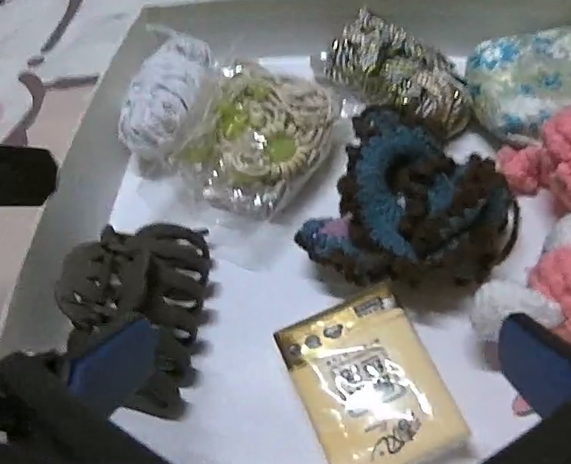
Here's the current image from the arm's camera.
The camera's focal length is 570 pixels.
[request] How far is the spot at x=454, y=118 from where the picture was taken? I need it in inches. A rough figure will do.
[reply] approx. 11 inches
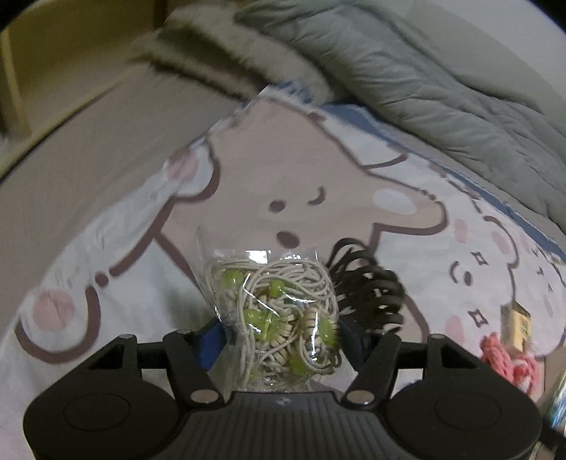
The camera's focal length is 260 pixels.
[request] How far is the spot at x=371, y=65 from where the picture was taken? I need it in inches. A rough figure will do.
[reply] approx. 16 inches
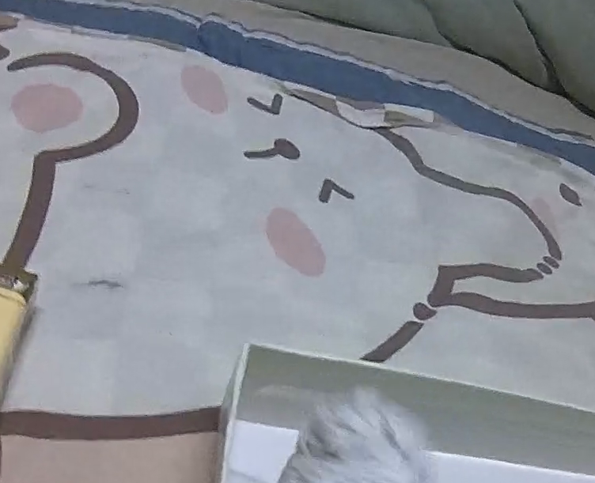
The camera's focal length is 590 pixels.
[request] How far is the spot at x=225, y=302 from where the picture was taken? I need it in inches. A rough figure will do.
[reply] approx. 11 inches
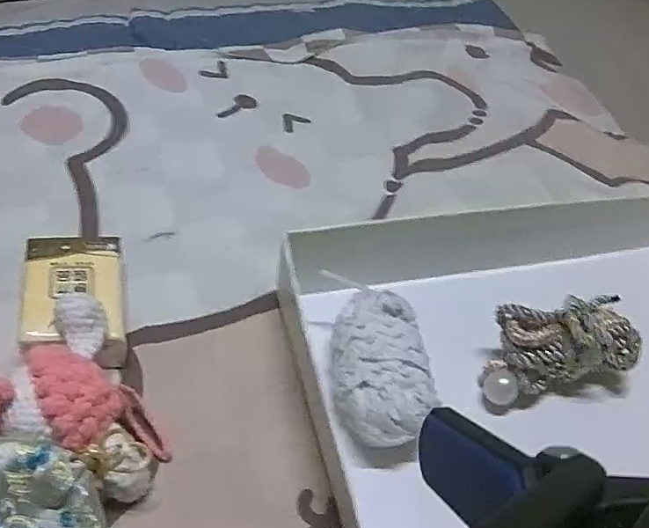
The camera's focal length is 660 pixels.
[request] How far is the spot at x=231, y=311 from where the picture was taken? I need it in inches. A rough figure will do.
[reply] approx. 14 inches
